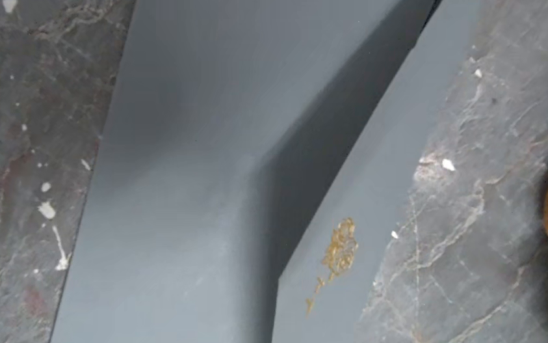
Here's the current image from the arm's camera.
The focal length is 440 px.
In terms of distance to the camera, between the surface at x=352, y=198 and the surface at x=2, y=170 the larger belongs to the surface at x=352, y=198.
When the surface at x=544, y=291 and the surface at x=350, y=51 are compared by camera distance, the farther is the surface at x=544, y=291.
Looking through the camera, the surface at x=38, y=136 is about 5.4in away.
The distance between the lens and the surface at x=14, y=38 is 5.2in.
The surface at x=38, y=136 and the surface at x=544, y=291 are 8.2in apart.
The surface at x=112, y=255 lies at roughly 5.9in from the camera.
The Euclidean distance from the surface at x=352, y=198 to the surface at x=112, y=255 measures 3.4in.
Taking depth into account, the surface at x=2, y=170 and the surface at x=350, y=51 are 4.6in apart.
